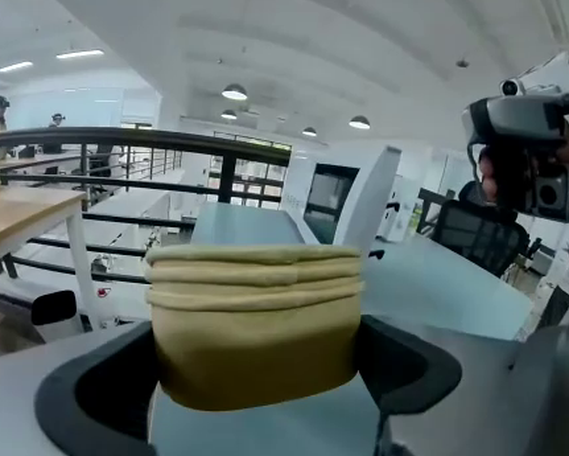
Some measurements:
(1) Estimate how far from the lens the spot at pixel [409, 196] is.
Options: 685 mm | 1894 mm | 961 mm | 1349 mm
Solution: 685 mm
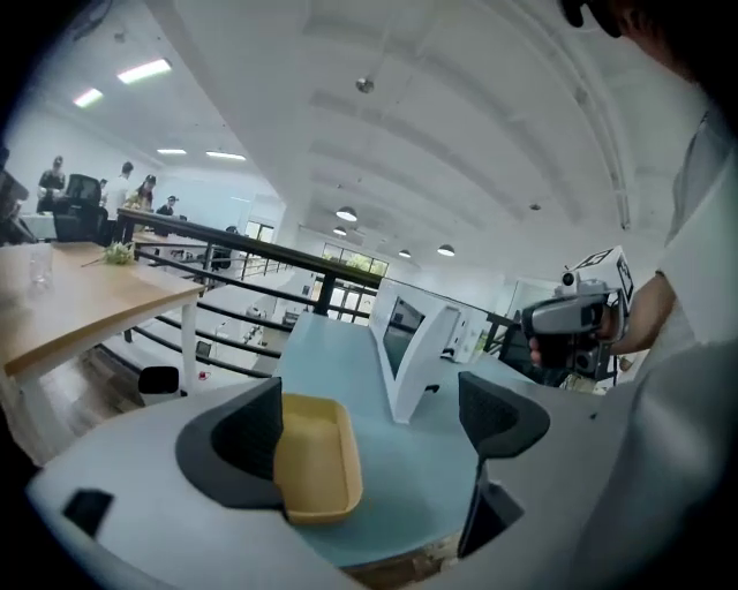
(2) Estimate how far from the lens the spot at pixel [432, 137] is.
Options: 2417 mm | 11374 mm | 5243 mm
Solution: 2417 mm
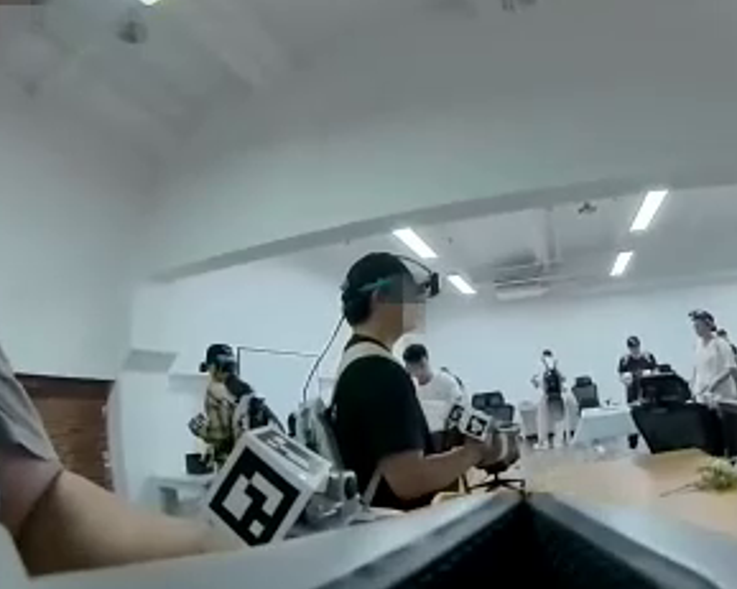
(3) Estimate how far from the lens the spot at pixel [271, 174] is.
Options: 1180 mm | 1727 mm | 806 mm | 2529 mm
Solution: 2529 mm
